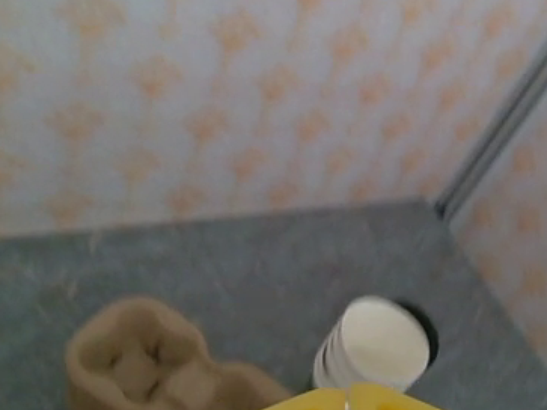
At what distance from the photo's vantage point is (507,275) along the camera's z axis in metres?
0.943

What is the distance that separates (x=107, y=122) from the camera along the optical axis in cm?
65.2

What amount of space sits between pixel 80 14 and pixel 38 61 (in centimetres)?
6.2

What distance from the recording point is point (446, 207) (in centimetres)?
102.0

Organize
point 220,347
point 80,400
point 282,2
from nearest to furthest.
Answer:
point 80,400
point 282,2
point 220,347

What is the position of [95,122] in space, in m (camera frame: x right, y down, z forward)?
(-0.186, -0.087, 0.646)

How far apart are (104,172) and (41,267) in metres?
0.126

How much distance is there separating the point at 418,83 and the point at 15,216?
0.523 m

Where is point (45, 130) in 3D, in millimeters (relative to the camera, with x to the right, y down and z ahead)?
(-230, -76, 630)

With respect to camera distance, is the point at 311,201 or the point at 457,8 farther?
the point at 311,201

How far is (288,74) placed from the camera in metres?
0.693

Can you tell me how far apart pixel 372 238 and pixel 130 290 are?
37.2 centimetres

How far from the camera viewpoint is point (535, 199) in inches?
34.78

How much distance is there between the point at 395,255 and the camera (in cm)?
88.8

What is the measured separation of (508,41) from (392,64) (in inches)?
7.31

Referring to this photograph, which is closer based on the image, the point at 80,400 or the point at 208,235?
the point at 80,400

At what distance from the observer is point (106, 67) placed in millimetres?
601

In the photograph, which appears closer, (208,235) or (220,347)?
(220,347)

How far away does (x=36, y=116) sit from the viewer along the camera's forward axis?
2.015 ft

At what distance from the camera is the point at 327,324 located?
2.476ft

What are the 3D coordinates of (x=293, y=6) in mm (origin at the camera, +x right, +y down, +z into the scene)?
(21, -209, 623)

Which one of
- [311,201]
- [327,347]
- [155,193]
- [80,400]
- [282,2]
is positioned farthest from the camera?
[311,201]

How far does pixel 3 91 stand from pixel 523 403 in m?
0.715
